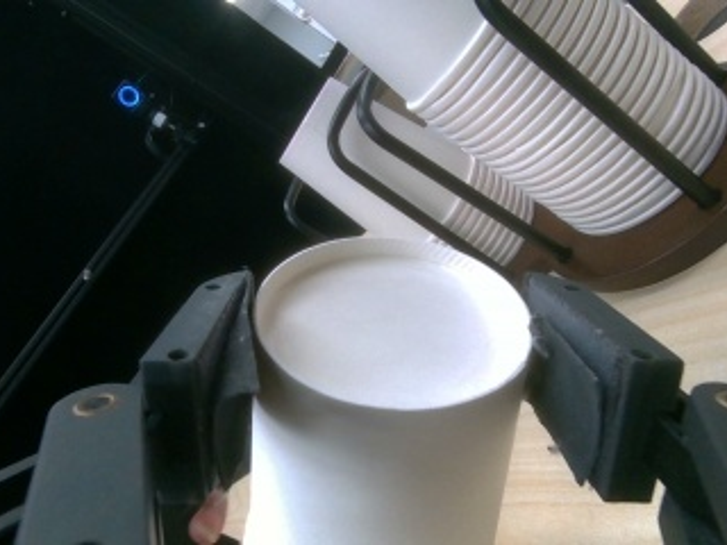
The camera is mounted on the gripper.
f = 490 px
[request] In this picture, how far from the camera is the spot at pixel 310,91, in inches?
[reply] Approximately 50.0 inches.
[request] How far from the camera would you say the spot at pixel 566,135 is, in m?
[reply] I'd estimate 0.178 meters.
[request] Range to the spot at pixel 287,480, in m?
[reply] The camera is 0.088 meters from the spot at pixel 287,480.
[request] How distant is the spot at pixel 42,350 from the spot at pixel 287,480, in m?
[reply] Looks like 1.255 meters.
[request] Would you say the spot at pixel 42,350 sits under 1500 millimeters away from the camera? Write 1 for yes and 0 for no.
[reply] 1
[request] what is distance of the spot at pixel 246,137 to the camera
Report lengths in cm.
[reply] It's 135.7 centimeters away.
